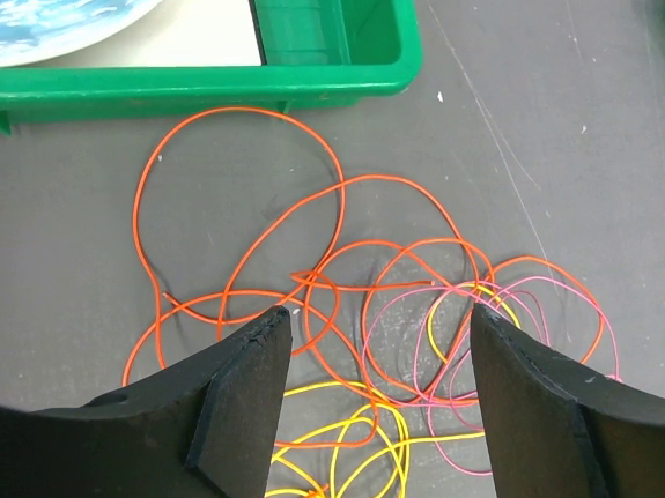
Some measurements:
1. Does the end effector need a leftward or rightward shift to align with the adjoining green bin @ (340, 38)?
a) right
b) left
b
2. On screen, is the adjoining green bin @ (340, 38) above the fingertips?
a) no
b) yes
b
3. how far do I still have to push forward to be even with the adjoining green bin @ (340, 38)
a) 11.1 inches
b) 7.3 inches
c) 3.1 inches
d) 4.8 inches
b
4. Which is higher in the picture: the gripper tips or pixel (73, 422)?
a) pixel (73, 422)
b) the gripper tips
b
